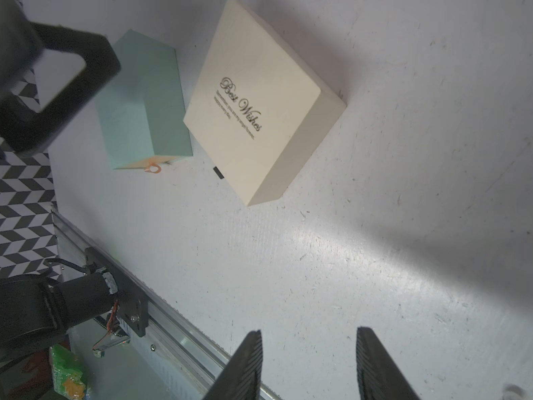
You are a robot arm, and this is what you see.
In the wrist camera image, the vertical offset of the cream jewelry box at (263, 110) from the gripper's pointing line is 76 mm up.
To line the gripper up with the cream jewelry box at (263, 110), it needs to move 16 mm left.
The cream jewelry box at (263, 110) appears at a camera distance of 125 mm.
